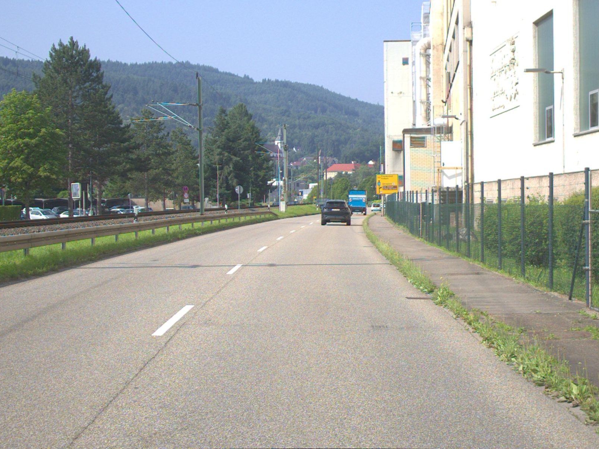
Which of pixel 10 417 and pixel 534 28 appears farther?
pixel 534 28

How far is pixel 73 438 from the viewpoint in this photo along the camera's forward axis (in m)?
8.29

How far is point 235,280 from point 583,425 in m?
15.3

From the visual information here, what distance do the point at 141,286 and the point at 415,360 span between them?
34.7 ft

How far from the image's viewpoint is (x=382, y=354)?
42.8 ft

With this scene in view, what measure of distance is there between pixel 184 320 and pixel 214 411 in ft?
22.8

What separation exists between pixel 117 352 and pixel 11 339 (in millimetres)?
1727

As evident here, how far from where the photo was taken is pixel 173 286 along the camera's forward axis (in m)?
22.6

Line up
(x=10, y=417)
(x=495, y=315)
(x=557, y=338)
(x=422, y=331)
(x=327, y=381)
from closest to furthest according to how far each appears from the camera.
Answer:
1. (x=10, y=417)
2. (x=327, y=381)
3. (x=557, y=338)
4. (x=422, y=331)
5. (x=495, y=315)

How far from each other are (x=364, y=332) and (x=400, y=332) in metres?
0.44

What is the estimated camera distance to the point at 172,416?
9127 mm

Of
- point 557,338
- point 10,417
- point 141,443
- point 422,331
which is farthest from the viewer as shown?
point 422,331

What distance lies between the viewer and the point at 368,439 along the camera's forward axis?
8.39 metres

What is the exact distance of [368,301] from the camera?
19.5 meters

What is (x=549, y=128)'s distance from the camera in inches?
1643

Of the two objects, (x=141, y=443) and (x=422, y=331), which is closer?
(x=141, y=443)

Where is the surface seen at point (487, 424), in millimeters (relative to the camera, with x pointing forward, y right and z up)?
(9022, 1323, -1401)

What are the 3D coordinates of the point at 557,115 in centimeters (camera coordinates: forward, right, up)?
(4037, 815, 343)

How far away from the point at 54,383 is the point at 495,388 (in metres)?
3.68

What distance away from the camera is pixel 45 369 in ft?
37.9

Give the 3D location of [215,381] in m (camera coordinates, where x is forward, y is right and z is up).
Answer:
(11.04, -0.72, -1.34)

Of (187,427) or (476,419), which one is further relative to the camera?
(476,419)

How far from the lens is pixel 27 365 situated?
11871 millimetres
